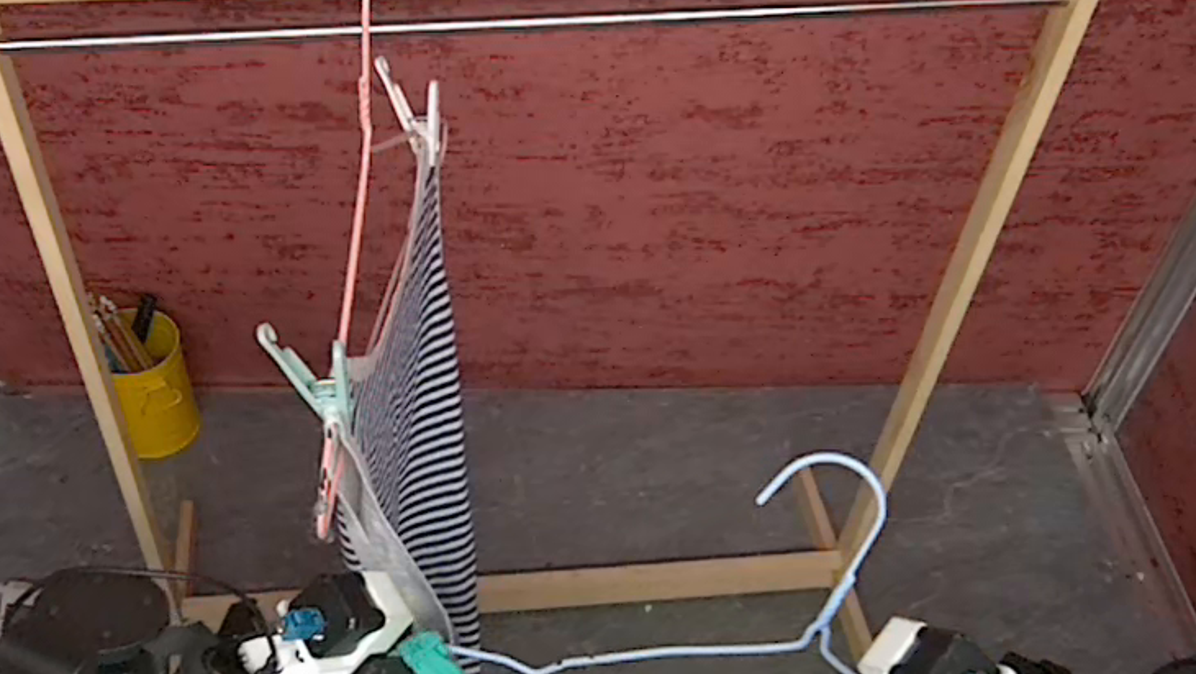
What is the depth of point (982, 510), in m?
1.152
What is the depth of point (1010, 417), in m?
1.222
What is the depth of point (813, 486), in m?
1.135
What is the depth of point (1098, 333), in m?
1.203
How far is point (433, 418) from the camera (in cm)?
90.5
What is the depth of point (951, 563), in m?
1.104
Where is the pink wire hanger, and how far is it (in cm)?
(326, 487), 59.5 cm
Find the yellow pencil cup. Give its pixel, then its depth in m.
(161, 420), 1.123 m
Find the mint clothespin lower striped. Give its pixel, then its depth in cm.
(331, 397), 60.7 cm
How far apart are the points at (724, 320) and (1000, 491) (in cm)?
31.8
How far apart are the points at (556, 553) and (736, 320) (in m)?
0.303
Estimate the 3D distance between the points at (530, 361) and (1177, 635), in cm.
66.6
